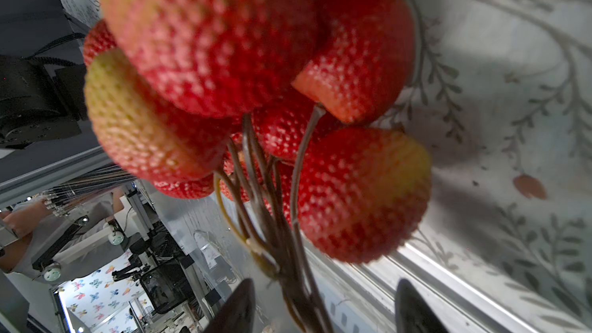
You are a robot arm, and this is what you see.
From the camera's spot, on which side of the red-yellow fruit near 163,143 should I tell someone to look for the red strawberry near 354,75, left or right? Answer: right
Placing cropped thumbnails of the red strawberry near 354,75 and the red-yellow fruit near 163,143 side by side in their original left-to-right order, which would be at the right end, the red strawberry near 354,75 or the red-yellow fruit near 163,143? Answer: the red strawberry
